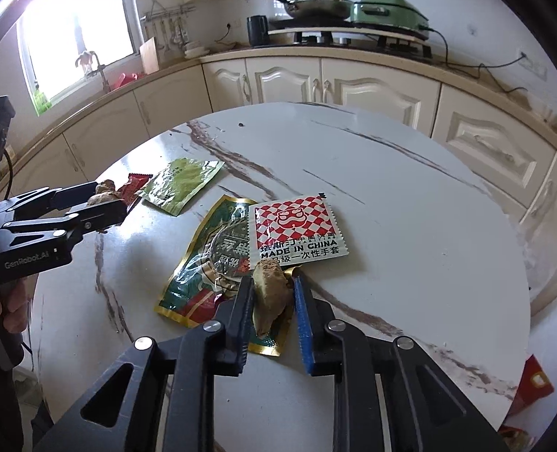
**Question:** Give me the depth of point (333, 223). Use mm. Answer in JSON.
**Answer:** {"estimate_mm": 159}

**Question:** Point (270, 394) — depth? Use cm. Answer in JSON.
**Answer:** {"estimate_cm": 9.6}

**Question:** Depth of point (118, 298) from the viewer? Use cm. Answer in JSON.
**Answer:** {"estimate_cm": 14.0}

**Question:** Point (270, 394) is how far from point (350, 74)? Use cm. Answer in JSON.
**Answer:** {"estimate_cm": 77.9}

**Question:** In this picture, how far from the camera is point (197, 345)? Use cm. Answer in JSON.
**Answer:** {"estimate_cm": 6.4}

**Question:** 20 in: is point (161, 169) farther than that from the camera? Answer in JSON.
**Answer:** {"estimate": false}

